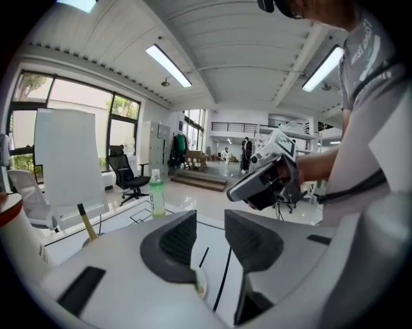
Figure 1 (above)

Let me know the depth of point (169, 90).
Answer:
about 2.47 m
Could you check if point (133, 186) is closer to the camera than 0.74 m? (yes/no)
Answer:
no
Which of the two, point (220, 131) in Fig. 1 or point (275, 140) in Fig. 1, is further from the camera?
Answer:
point (220, 131) in Fig. 1
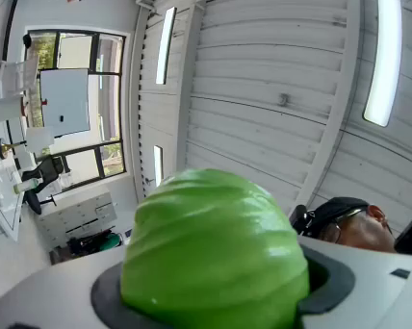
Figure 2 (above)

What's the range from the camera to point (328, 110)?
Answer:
about 1.05 m
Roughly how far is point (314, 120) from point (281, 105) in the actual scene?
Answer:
about 0.38 m
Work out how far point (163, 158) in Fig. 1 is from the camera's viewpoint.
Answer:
about 3.14 m
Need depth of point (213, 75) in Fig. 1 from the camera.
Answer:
about 1.77 m
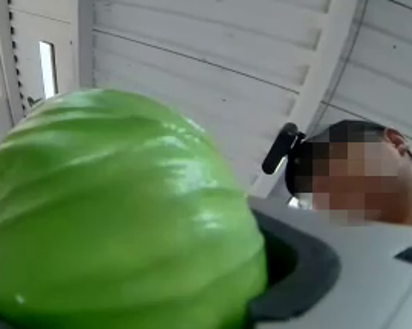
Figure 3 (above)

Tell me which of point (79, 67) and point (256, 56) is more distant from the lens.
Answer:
point (79, 67)
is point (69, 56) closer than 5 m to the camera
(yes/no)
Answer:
yes
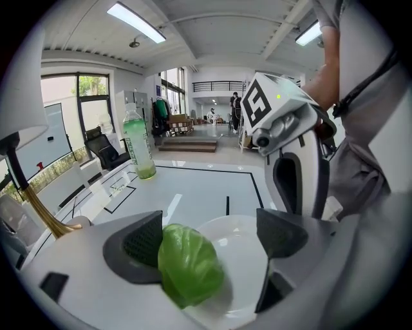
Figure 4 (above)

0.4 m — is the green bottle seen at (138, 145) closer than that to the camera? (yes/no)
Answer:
yes
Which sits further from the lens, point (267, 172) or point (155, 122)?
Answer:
point (155, 122)
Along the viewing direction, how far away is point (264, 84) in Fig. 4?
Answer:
about 0.10 m
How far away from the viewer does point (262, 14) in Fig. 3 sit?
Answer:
about 1.29 m
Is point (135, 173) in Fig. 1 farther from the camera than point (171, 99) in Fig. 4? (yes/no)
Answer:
no
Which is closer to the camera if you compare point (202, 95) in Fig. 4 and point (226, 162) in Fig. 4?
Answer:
point (226, 162) in Fig. 4
